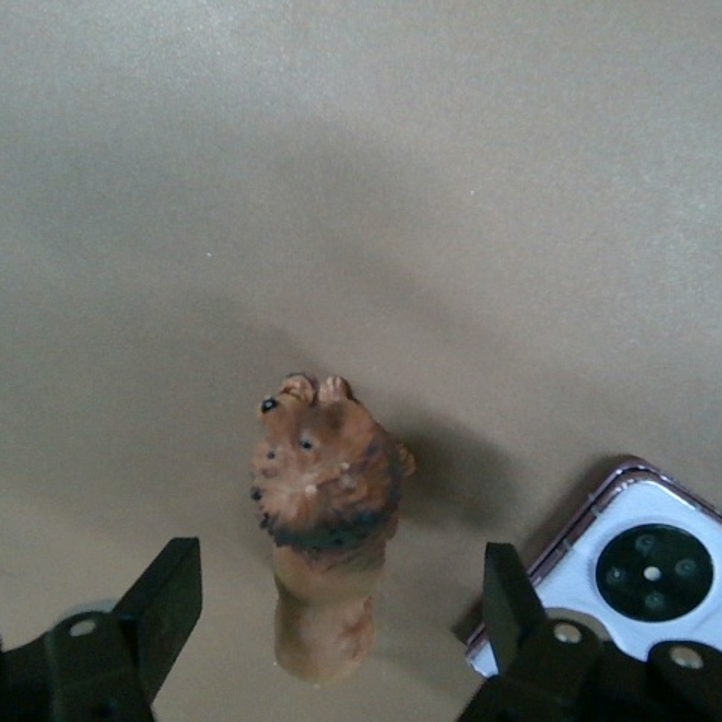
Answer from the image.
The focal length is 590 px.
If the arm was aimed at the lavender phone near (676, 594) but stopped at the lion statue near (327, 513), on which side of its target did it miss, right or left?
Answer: left
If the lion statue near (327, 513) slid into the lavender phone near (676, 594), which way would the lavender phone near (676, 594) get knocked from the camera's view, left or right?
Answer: right
